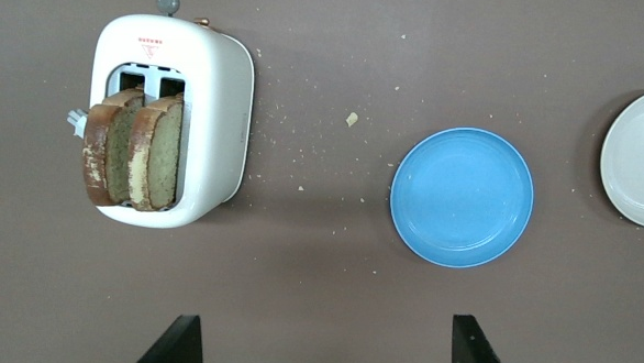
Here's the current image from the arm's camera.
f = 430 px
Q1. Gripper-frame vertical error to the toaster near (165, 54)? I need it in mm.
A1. The gripper's vertical error to the toaster near (165, 54), expressed in its own frame, is 148 mm up.

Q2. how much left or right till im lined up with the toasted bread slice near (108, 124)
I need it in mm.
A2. 208 mm to the left to line up with the toasted bread slice near (108, 124).

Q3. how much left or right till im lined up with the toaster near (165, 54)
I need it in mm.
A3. 181 mm to the left to line up with the toaster near (165, 54).

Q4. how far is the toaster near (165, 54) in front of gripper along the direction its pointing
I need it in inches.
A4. Approx. 10.8 in.

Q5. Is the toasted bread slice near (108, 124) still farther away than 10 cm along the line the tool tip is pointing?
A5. Yes

